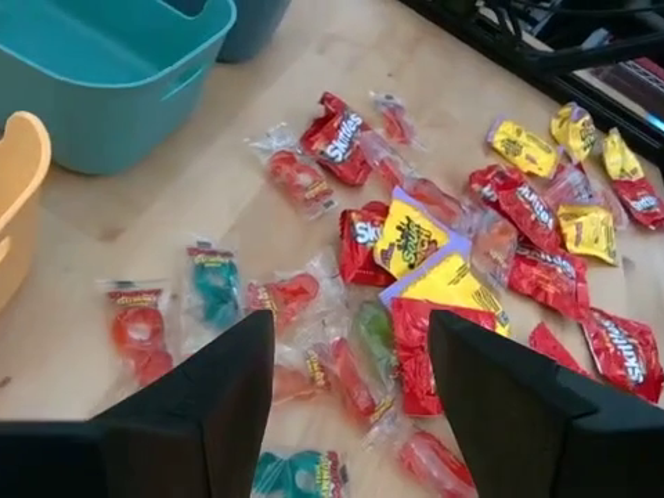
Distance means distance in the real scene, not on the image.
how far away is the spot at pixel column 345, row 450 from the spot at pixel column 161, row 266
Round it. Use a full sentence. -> The spot at pixel column 345, row 450 lies at a distance from the spot at pixel column 161, row 266 of about 14 cm.
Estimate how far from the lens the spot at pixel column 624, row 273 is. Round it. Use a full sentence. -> Seen from the camera, the spot at pixel column 624, row 273 lies at a depth of 45 cm.
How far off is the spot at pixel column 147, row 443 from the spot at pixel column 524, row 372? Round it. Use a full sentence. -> The direct distance between the spot at pixel column 524, row 372 and the spot at pixel column 147, row 443 works out to 6 cm.
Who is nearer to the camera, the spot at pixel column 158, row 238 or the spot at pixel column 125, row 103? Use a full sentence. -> Out of the spot at pixel column 158, row 238 and the spot at pixel column 125, row 103, closest to the camera is the spot at pixel column 125, row 103.
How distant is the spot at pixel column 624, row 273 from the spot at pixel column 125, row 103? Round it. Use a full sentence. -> The estimated distance from the spot at pixel column 624, row 273 to the spot at pixel column 125, row 103 is 46 cm.
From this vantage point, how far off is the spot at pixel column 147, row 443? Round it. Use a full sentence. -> The camera is separated from the spot at pixel column 147, row 443 by 5 cm.
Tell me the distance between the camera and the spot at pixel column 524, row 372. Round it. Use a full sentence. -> The spot at pixel column 524, row 372 sits 7 cm from the camera.
